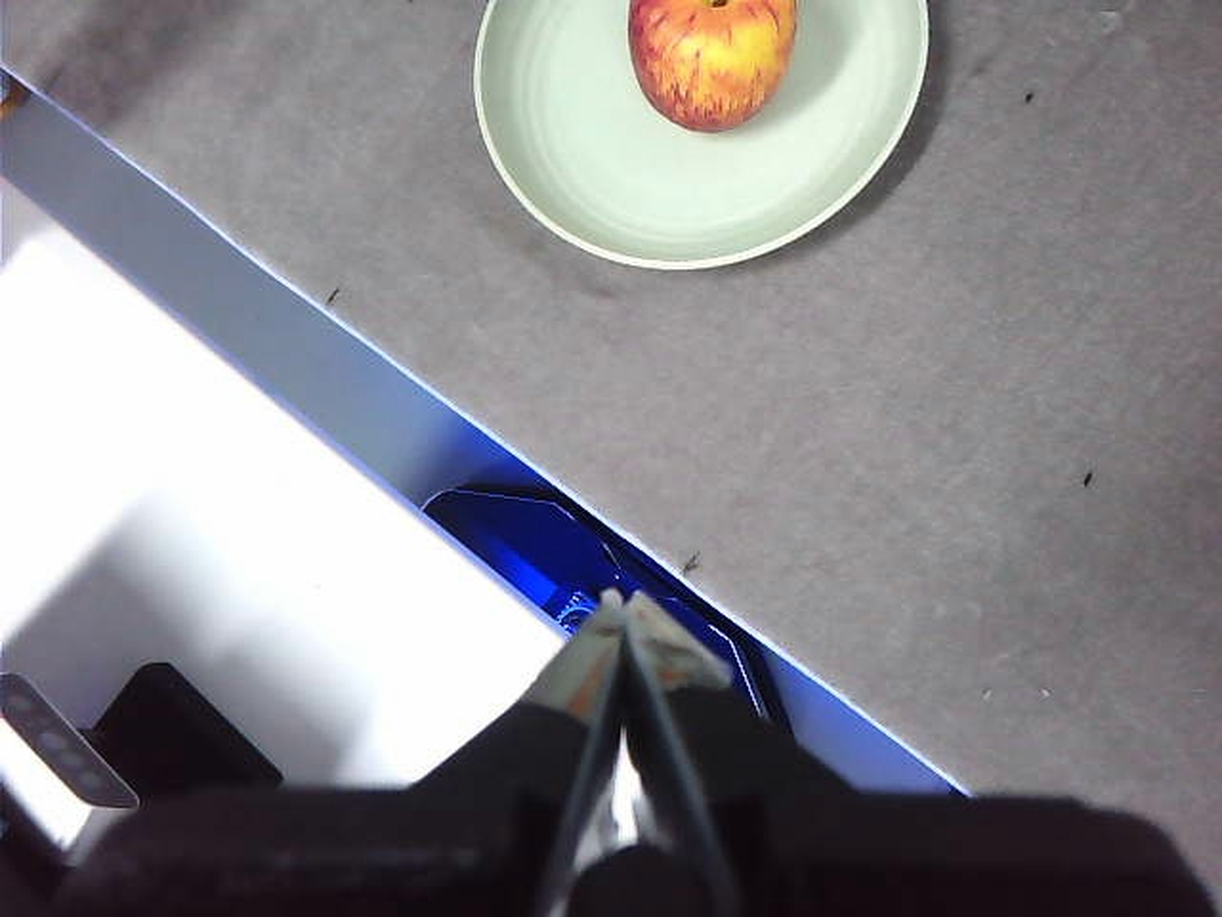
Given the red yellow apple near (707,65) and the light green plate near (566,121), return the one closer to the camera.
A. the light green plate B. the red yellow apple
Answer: B. the red yellow apple
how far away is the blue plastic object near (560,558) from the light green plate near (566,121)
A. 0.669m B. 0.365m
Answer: A. 0.669m
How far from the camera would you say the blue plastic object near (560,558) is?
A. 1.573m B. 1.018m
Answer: B. 1.018m
